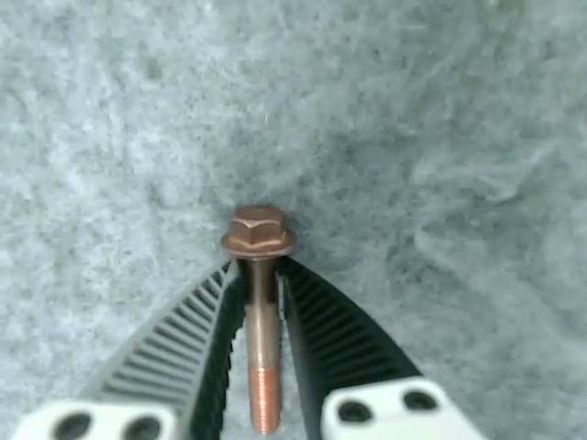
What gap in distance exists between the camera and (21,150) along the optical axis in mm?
117

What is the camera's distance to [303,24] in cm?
10.8

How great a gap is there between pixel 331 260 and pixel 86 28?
9.2cm

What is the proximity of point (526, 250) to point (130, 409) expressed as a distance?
113 mm

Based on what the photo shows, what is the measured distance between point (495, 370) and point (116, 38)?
0.490 ft

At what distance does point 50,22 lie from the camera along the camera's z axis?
4.27 inches

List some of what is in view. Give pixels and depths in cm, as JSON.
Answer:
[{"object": "copper bolt", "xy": [263, 313], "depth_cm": 12.2}]

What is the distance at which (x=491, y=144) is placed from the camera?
0.116 meters

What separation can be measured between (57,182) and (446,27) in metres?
0.115

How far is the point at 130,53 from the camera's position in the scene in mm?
110

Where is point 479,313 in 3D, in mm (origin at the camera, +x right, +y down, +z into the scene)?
(58, 28, 129)

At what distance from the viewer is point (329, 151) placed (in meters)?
0.116

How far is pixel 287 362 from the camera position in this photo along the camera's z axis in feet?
0.449

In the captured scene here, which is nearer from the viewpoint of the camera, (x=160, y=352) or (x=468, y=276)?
(x=160, y=352)

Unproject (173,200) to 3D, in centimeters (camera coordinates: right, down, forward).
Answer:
(-3.4, -0.7, 12.0)

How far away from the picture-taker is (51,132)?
0.381 ft
